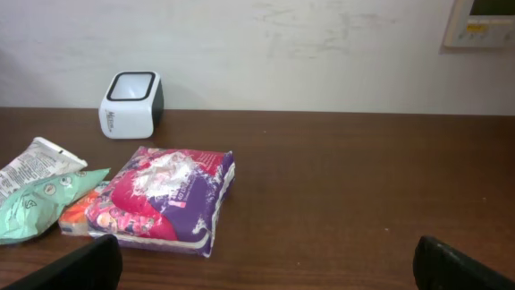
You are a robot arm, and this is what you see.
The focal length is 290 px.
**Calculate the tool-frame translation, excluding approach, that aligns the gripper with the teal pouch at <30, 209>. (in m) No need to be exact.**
Move the gripper 0.23 m to the left and 0.10 m down.

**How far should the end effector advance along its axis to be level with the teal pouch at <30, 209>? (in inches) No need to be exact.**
6 in more.

